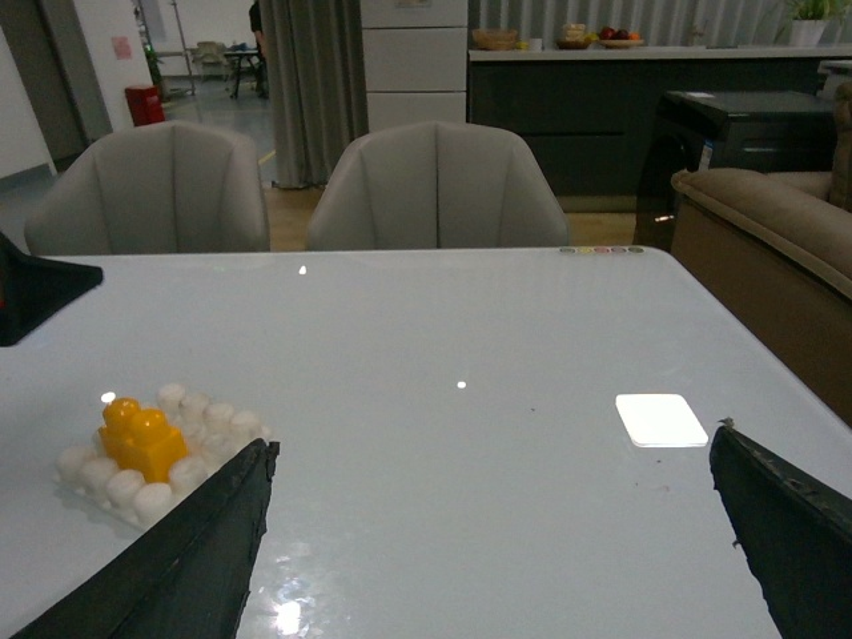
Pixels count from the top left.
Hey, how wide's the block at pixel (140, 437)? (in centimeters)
6.7 centimeters
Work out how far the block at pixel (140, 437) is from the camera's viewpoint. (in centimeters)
41.0 centimeters
